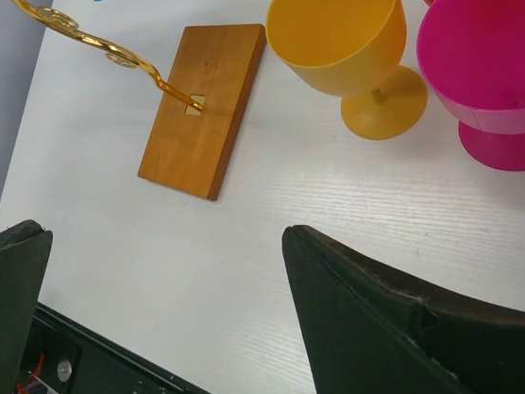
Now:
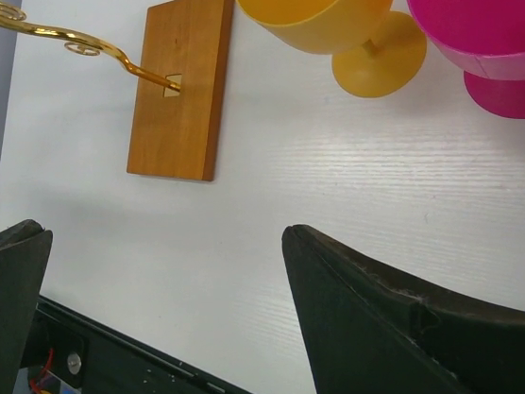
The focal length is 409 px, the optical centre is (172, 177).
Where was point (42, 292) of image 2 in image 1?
[40, 296]
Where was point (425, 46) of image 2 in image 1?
[426, 99]
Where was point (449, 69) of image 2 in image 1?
[446, 120]
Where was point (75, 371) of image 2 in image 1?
[64, 379]
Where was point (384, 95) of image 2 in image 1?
[387, 139]
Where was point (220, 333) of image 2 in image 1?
[214, 348]
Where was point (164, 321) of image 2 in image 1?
[160, 334]
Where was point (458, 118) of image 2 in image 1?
[451, 165]
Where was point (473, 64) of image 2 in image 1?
[469, 116]
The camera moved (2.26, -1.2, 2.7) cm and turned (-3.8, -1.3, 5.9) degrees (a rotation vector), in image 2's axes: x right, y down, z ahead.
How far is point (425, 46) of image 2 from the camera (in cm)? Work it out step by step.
Match in image 1: (426, 99)
Lens distortion: small
With the camera's turn undone = (426, 99) rotated by (3.8, 1.3, -5.9) degrees = (432, 42)
Parallax in x = 432 − 425 = 7 px, too small to triangulate
Depth ≈ 31.9 cm
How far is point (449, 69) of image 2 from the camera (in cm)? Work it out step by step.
Match in image 1: (446, 120)
Lens distortion: small
With the camera's turn undone = (446, 120) rotated by (3.8, 1.3, -5.9) degrees = (455, 62)
Parallax in y = 62 − 69 = -7 px, too small to triangulate
Depth ≈ 30.9 cm
